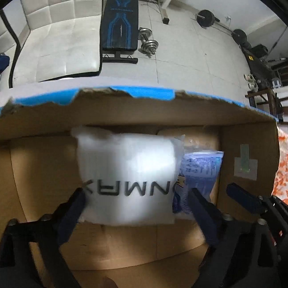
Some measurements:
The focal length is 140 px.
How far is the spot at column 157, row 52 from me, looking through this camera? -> Approximately 946 millimeters
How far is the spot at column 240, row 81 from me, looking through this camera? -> Approximately 1284 millimeters
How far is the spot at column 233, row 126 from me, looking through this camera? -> Approximately 172 millimeters
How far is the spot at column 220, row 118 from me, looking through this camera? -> Approximately 124 millimeters
